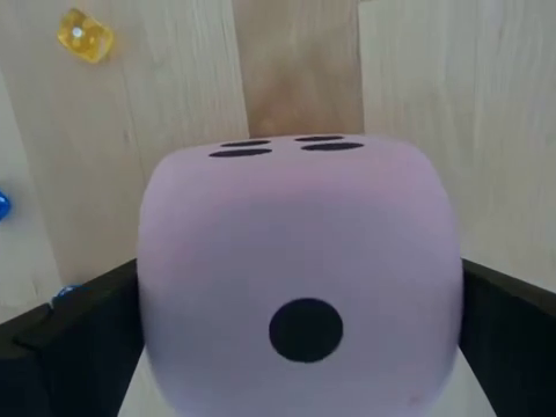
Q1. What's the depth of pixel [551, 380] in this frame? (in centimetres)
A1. 7.1

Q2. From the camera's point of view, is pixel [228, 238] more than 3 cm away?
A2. yes

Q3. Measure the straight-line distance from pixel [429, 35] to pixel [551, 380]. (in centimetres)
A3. 12.7

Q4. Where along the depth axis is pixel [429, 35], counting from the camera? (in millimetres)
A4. 149

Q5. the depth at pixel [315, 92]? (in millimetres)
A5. 151

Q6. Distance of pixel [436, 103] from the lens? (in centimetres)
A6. 15.6

